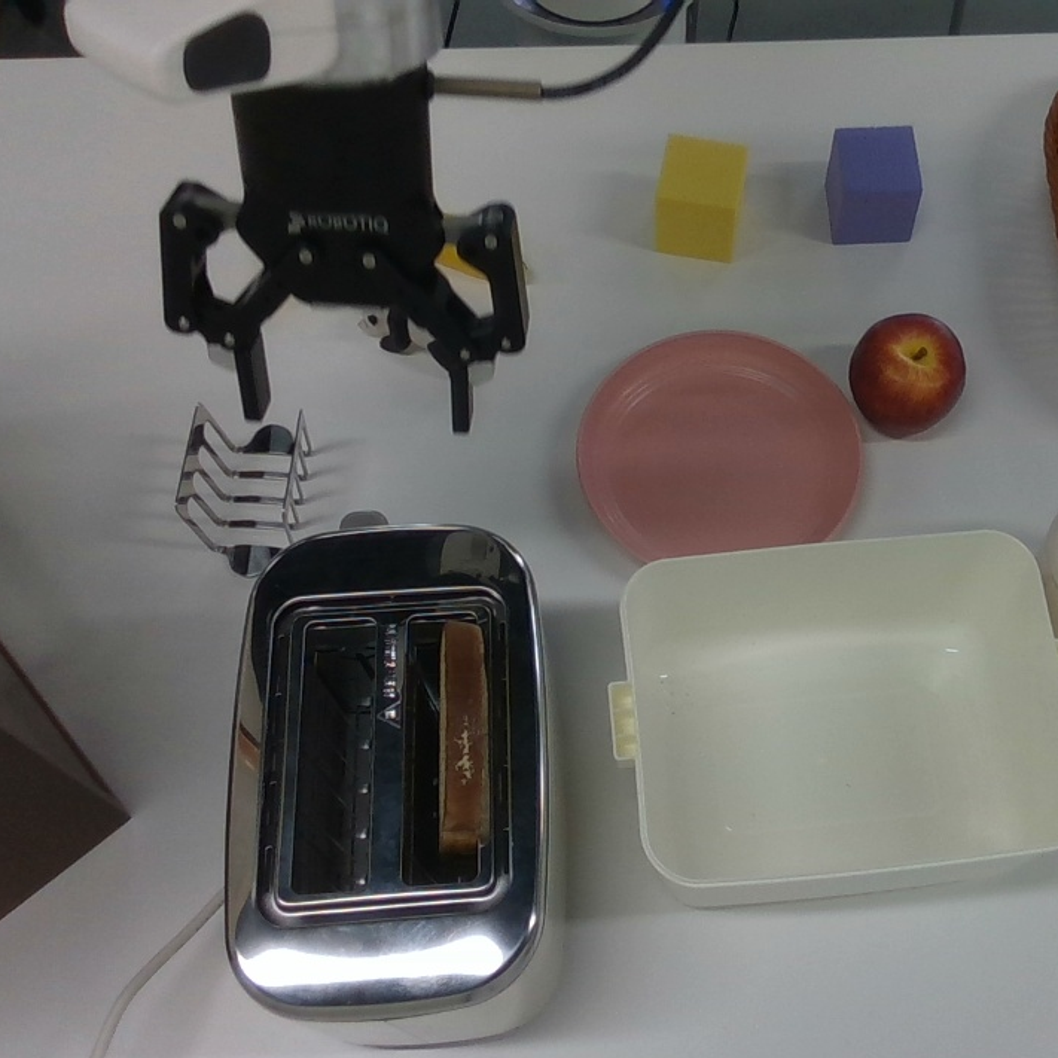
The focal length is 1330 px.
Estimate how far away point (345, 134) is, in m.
0.49
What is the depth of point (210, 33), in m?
0.44
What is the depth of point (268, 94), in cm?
48.8
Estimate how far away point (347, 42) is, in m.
0.47
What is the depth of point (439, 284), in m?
0.58
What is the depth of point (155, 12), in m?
0.43
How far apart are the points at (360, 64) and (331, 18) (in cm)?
2.0
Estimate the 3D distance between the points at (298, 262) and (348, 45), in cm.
10.4
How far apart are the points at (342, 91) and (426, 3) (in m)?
0.05
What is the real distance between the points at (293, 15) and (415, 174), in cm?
8.5
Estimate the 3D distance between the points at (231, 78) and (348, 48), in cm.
4.3
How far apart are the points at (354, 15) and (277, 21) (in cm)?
2.7
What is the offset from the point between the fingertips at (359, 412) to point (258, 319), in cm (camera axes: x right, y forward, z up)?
-3.2, -4.5, 3.6
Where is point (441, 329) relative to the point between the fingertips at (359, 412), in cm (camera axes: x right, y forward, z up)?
4.5, -4.0, 3.2
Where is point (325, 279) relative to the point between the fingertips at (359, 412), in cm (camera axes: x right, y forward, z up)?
0.0, -5.5, 5.1
